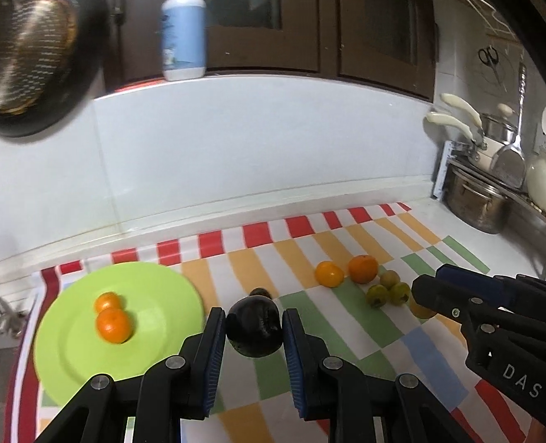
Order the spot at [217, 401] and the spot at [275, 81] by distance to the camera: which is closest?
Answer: the spot at [217, 401]
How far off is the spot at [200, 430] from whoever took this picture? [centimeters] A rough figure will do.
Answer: roughly 15 cm
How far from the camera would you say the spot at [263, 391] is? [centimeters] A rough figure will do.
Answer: roughly 19 cm
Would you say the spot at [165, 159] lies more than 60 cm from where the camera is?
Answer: nope
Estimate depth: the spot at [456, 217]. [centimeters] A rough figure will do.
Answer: roughly 52 cm
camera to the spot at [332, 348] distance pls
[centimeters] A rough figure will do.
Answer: roughly 23 cm
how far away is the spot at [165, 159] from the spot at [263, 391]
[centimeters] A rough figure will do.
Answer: roughly 30 cm
